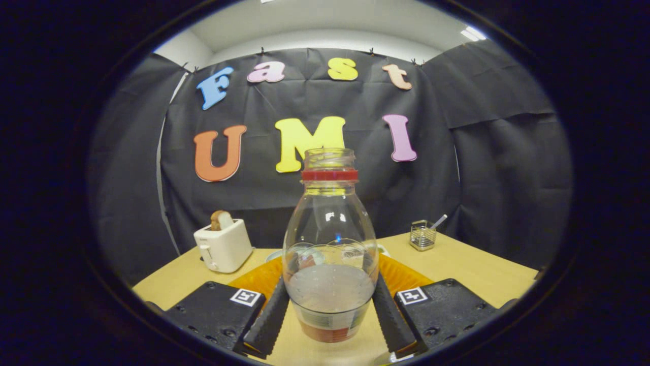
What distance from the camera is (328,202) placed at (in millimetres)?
85

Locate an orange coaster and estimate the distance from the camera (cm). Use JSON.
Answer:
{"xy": [254, 279], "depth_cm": 8.7}

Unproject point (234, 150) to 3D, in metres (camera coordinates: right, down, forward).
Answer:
(-0.446, -0.211, 0.669)

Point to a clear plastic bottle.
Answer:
(329,239)

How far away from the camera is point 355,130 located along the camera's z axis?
0.76 metres

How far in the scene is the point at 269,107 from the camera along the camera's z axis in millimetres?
699

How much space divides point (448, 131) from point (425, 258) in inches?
36.79

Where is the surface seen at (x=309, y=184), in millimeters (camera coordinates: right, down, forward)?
(-11, -3, 88)

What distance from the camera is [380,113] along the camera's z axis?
0.78 metres

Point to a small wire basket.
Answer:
(422, 235)

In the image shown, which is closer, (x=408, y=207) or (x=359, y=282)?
(x=359, y=282)

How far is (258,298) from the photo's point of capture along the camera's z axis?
6.3cm

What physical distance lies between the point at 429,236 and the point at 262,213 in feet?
2.23

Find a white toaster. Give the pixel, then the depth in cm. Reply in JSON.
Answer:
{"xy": [223, 246], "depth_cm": 39.2}

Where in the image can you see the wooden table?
(472, 269)

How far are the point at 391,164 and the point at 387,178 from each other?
81 millimetres

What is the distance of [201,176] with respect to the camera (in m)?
0.63

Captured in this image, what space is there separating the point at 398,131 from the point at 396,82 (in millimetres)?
450

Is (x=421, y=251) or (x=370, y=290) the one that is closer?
(x=370, y=290)

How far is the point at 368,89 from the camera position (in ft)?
2.55

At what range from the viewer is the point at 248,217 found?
2.184ft

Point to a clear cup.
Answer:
(350, 252)

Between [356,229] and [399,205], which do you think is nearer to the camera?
[356,229]
